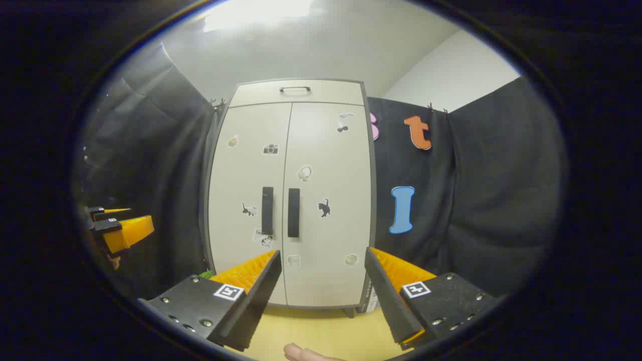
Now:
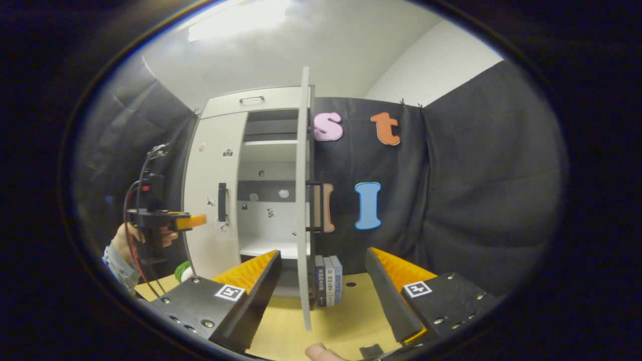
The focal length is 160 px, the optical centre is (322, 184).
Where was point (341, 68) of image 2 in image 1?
[366, 69]
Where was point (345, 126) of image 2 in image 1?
[381, 127]
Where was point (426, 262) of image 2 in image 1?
[447, 265]
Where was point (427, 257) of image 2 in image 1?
[448, 260]
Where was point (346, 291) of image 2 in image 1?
hidden
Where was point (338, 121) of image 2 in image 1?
[373, 122]
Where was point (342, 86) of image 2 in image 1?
[366, 87]
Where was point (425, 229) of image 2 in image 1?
[448, 232]
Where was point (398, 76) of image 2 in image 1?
[423, 79]
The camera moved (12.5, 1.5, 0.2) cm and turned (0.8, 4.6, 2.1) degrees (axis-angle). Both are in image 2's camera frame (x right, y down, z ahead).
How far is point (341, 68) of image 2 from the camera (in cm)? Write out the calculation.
Same point in image 1: (366, 69)
Lens distortion: too large to triangulate
Depth ≈ 142.9 cm
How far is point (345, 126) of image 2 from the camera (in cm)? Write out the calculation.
Same point in image 1: (381, 127)
Lens distortion: too large to triangulate
Depth ≈ 91.0 cm
